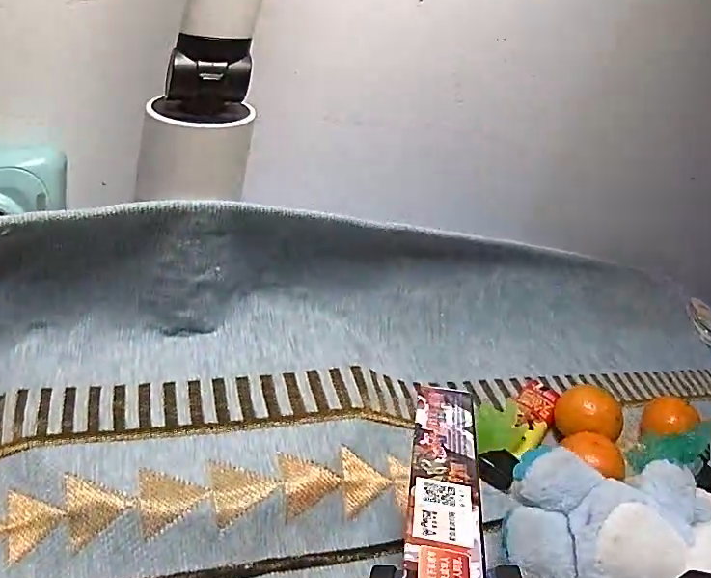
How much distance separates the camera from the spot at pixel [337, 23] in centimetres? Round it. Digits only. 29
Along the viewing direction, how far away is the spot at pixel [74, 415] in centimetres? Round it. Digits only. 21
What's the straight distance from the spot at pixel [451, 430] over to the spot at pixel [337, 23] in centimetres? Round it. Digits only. 23
